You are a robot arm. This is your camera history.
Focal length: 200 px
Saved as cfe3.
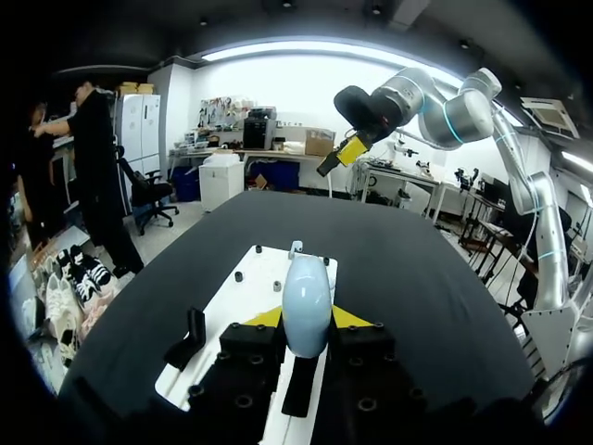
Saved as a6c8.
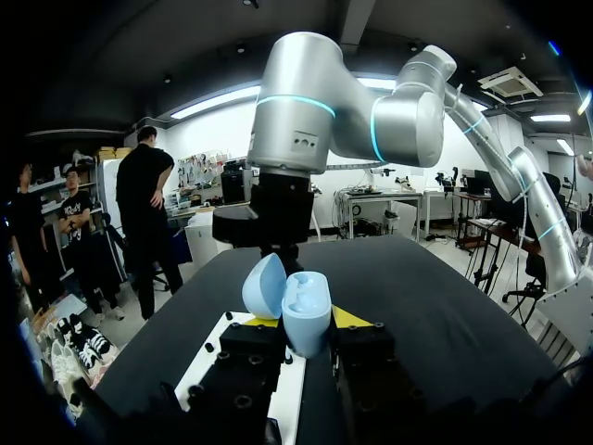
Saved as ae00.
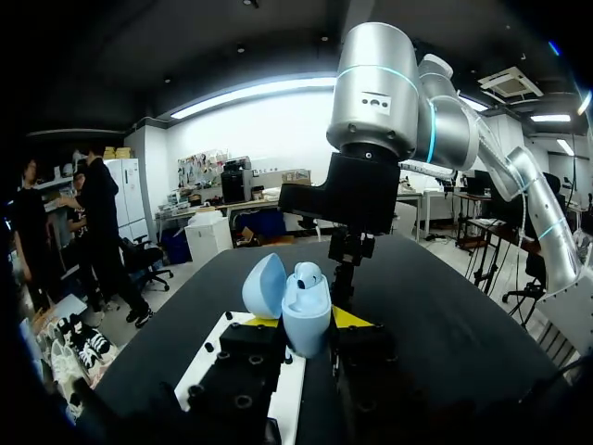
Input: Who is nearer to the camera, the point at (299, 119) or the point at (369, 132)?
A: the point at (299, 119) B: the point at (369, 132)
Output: B
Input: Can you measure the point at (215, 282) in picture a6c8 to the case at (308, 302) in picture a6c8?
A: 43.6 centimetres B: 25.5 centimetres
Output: A
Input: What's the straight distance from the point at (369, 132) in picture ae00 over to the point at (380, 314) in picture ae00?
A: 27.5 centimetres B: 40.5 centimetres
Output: A
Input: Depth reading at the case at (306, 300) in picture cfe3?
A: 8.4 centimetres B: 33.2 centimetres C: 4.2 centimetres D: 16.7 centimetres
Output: A
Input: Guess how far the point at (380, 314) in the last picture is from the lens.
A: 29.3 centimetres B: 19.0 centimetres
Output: A
